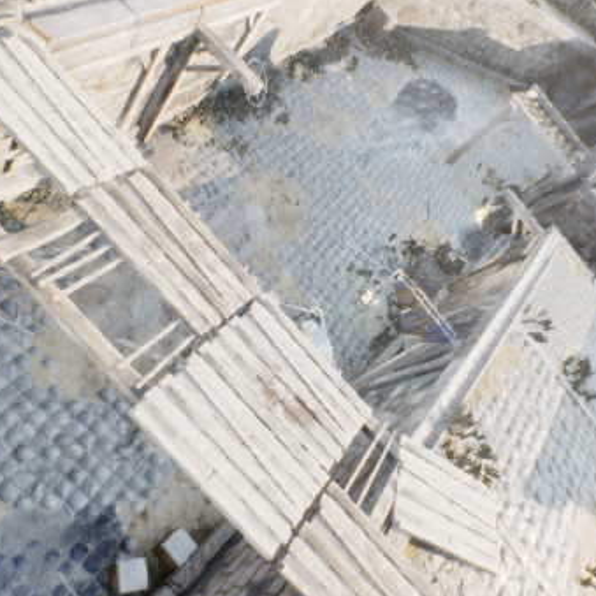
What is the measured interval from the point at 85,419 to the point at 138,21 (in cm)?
605

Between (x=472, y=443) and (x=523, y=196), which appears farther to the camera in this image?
(x=523, y=196)

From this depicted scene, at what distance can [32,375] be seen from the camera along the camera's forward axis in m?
8.55

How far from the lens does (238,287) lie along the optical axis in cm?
692

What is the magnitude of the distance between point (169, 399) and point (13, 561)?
12.2ft

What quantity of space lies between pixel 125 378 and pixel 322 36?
53.5 feet

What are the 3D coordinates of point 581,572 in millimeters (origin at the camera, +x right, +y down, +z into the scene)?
(4366, 4234, 8381)

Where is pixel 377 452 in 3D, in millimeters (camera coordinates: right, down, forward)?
(1215, 2368, 8432)

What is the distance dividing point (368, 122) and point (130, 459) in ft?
44.7

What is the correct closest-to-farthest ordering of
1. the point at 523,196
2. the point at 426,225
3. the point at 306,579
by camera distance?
the point at 306,579 → the point at 426,225 → the point at 523,196

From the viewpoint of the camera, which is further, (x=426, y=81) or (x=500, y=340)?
(x=426, y=81)

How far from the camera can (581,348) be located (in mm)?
12061

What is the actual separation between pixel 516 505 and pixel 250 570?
4.06 meters

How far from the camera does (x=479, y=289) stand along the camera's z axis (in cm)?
1406

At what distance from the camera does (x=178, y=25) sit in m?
9.59

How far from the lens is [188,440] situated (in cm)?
554

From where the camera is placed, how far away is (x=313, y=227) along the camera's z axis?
46.4 ft

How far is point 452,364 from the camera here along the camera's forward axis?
370 inches

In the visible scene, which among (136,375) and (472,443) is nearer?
(136,375)

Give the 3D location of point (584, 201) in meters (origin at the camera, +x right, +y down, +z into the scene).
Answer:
(9.25, -3.07, 17.97)

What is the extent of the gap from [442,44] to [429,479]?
22.4m

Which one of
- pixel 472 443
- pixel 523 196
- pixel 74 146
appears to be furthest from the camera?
pixel 523 196

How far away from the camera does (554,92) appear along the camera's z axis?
1155 inches
